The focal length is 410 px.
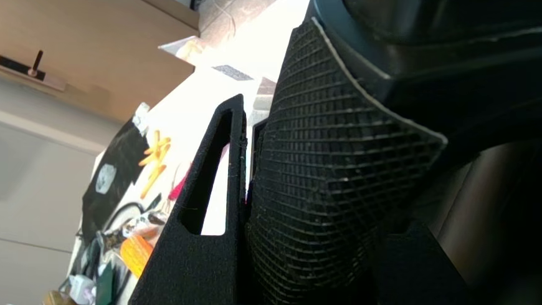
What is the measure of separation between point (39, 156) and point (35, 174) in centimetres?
9.2

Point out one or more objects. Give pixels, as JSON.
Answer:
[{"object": "kettle", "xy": [341, 183]}]

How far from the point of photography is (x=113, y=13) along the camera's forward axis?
2.640m

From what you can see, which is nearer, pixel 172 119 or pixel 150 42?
pixel 172 119

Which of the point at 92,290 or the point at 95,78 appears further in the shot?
the point at 95,78

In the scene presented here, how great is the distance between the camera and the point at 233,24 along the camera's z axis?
2.695 m

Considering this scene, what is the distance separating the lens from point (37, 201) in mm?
1820

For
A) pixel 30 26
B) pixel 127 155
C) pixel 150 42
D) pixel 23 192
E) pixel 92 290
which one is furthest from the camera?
pixel 150 42

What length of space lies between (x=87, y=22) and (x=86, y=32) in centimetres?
7.9

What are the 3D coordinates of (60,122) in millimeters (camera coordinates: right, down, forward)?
(-1210, -170, 2239)

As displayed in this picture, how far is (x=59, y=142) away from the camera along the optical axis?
1.997 metres

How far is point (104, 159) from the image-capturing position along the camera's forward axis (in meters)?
1.039

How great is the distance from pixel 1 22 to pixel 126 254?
2.081 meters

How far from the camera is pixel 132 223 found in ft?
2.275

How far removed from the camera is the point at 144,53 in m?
2.724

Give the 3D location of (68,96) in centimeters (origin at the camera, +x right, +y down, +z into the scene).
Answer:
(-117.1, -32.3, 225.0)

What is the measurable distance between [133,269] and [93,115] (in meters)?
2.003

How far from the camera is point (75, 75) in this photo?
7.588 ft
